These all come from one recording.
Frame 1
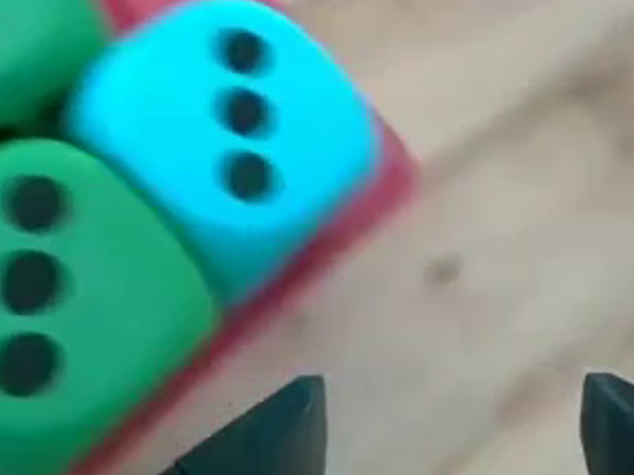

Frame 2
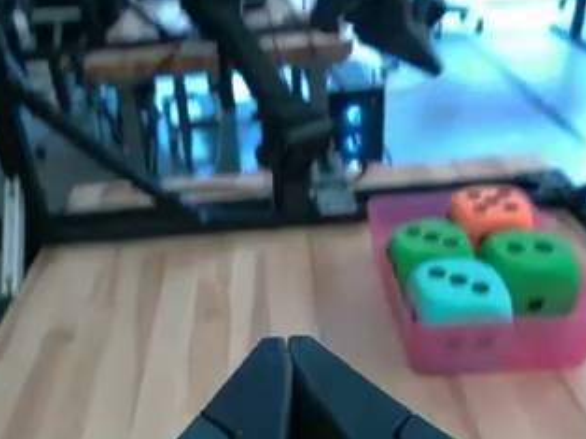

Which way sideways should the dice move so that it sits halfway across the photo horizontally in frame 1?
Right
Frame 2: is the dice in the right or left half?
Right
